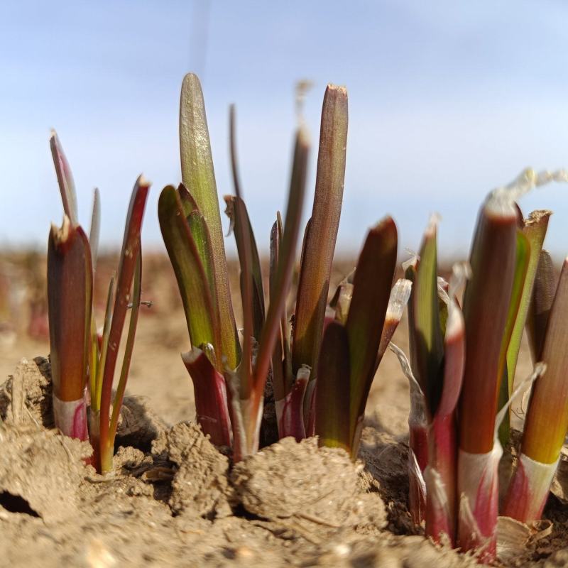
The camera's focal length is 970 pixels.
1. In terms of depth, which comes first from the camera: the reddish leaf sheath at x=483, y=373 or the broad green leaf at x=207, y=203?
The reddish leaf sheath
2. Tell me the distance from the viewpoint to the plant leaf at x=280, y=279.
0.214 m
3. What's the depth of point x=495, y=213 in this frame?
0.203 m
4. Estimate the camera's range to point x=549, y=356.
0.230 m
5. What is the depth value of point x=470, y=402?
0.215 m
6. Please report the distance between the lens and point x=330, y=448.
0.236 m
